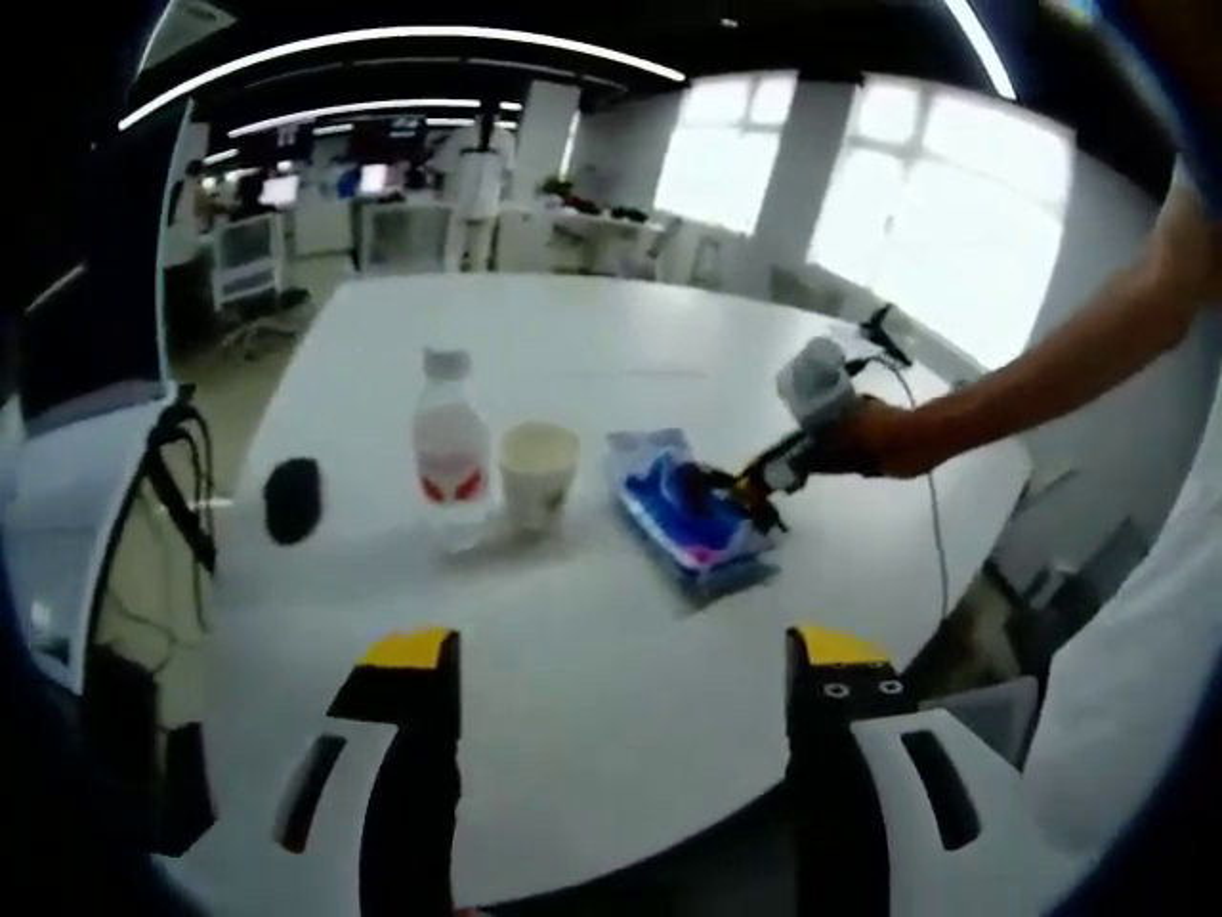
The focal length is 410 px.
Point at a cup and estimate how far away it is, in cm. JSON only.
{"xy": [539, 474], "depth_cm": 30.0}
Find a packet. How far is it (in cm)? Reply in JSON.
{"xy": [692, 516], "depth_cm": 37.8}
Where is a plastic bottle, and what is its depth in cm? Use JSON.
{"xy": [451, 459], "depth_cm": 25.3}
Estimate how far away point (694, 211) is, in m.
3.706
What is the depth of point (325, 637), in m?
0.220
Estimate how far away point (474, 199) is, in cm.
218.2
